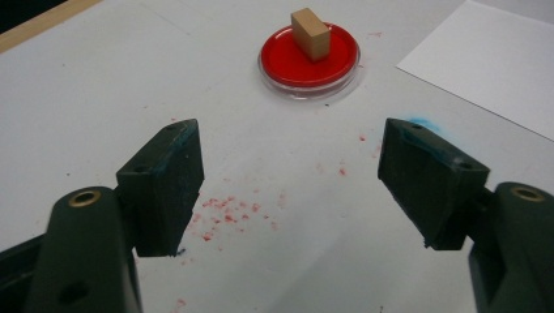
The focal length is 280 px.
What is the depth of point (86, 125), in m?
0.231
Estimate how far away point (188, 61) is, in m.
0.259
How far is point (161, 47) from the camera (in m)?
0.276
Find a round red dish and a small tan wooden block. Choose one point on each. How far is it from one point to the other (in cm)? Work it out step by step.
Round red dish: pixel (288, 65), depth ≈ 21.9 cm
Small tan wooden block: pixel (310, 30), depth ≈ 20.0 cm
Difference in the image plane ≈ 2.4 cm
Depth difference = 21.9 − 20.0 = 1.9 cm
Straight-line distance = √(difference in the image plane² + depth difference²) = √(2.4² + 1.9²) = 3.1 cm
